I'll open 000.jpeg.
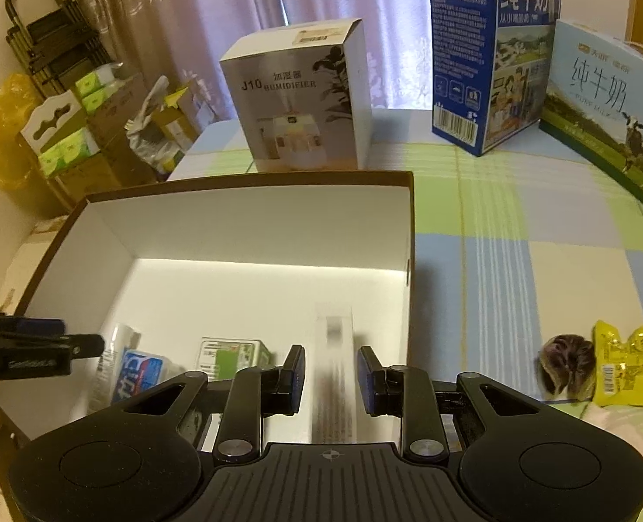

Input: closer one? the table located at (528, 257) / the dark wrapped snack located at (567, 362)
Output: the dark wrapped snack
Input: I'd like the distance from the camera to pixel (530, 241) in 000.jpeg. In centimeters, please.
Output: 30.0 cm
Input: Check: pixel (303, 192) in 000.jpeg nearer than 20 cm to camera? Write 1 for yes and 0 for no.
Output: 0
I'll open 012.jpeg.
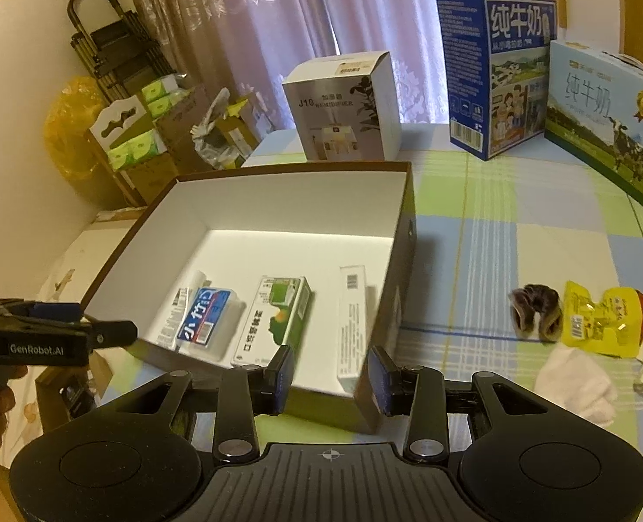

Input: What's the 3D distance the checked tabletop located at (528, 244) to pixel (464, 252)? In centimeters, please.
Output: 8.8 cm
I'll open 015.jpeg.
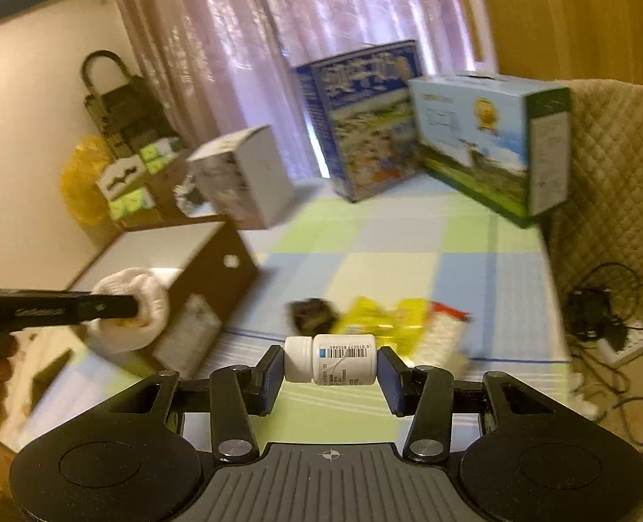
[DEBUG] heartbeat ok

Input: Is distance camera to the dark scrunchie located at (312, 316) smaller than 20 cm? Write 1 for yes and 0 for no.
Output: 0
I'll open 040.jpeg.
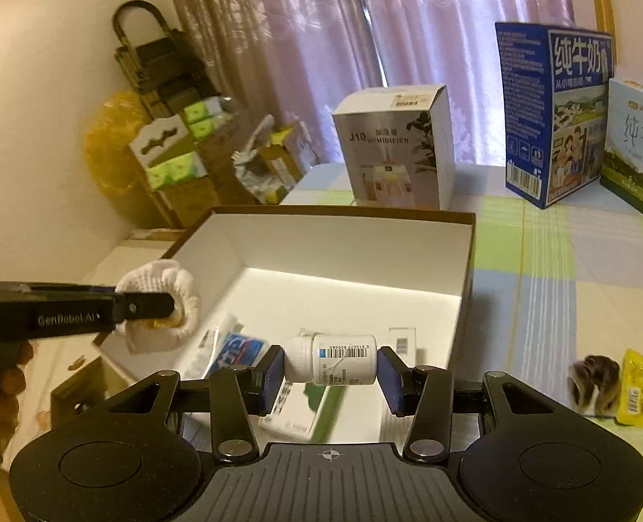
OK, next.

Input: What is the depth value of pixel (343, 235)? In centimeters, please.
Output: 36.2 cm
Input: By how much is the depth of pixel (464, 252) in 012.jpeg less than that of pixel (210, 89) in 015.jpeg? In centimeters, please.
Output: 125.4 cm
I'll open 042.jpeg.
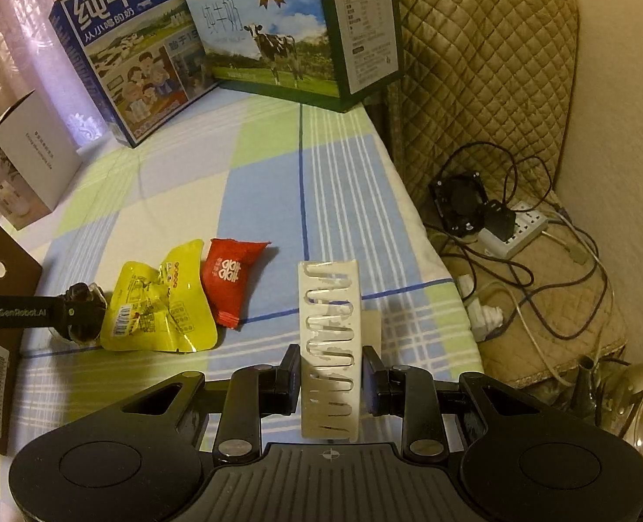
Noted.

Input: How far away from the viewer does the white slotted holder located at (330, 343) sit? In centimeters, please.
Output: 12.6 cm
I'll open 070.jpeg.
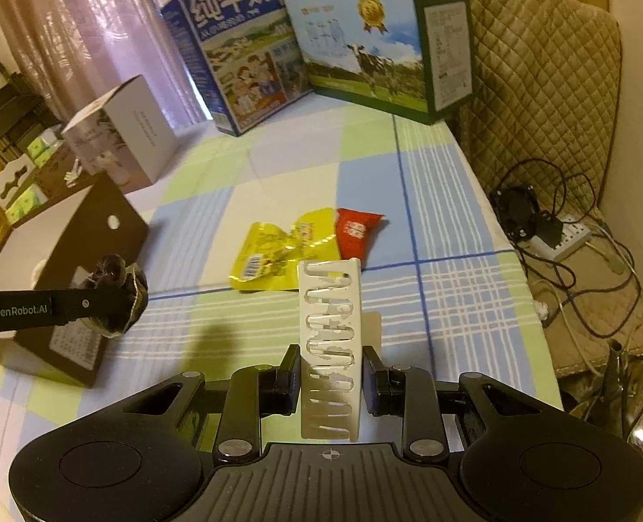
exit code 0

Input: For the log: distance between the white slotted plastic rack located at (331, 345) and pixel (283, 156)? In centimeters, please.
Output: 37.4 cm
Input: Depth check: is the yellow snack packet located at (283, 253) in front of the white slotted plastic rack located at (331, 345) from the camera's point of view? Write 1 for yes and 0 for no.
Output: 0
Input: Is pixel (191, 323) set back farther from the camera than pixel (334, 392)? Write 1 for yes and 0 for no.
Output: 1
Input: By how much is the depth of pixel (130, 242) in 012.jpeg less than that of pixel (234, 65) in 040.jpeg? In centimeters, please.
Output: 114.5 cm
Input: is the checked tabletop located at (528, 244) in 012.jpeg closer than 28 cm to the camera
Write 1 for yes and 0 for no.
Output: 0
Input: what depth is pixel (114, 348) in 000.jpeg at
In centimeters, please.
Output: 27.4 cm
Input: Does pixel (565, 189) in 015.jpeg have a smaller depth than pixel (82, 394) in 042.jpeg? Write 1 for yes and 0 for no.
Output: 0
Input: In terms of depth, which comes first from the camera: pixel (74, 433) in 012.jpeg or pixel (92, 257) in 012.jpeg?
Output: pixel (74, 433) in 012.jpeg
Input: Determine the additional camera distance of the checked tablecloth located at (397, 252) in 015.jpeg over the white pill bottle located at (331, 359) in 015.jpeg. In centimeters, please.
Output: 34.6 cm
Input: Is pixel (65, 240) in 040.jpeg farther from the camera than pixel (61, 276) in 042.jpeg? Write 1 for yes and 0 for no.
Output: 1
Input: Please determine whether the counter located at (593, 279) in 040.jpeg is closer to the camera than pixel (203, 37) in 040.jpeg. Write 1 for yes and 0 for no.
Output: 1
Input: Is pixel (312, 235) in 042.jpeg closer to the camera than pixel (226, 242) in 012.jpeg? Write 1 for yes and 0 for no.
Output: 1
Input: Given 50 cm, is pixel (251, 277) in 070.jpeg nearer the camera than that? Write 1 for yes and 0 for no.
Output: 1
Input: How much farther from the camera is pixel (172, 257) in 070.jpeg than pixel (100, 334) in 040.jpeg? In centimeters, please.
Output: 7.8 cm
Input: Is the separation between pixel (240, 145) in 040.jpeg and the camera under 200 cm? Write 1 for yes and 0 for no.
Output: 1
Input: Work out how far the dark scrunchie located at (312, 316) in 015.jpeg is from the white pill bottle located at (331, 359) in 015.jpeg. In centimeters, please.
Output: 25.3 cm
